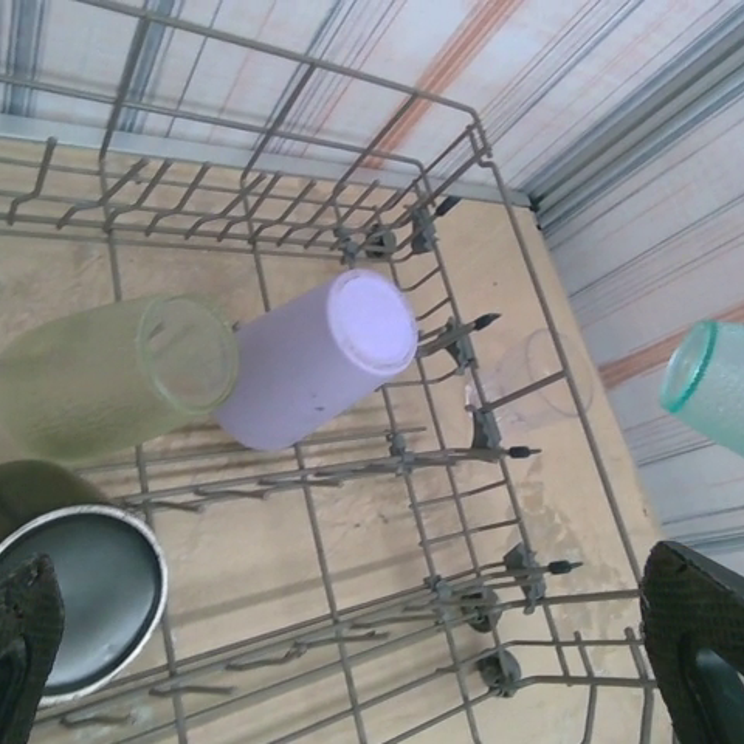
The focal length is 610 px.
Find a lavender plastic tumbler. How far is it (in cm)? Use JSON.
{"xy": [324, 349], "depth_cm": 30.9}
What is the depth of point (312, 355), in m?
0.317
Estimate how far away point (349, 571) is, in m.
0.448
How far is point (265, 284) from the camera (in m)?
0.508
